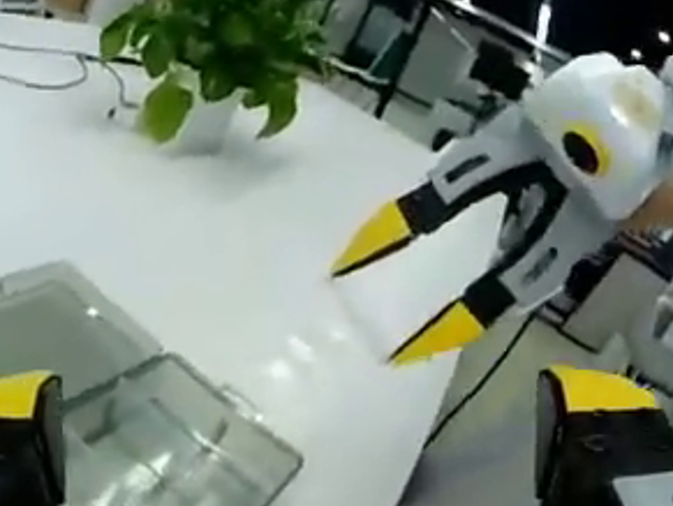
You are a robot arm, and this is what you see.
Tell me the distance between the camera and pixel x=641, y=463.
1) 1.4 in
2) 2.8 in
3) 5.6 in
2
Range to pixel x=565, y=77?
1) 3.5 in
2) 7.4 in
3) 32.1 in
4) 15.4 in
2
Find the depth of pixel x=156, y=280.
1) 12.2 in
2) 17.2 in
2
Kindly provide the distance between pixel x=463, y=160 and pixel x=641, y=463.
1) 64.5 in
2) 7.8 in
3) 31.8 in
4) 15.7 in
2
Looking at this photo, is pixel x=151, y=192 or pixel x=169, y=273 farther from where the picture was taken?
1) pixel x=169, y=273
2) pixel x=151, y=192
2
Looking at this photo, what's the depth of pixel x=463, y=160?
1) 5.2 in
2) 9.7 in
2
What's the distance between pixel x=151, y=192 and pixel x=156, y=280?
1) 6.8 in
2) 3.1 in
1
Pixel x=415, y=313: more than 10 in from the lens or not?
1) Yes
2) No
1
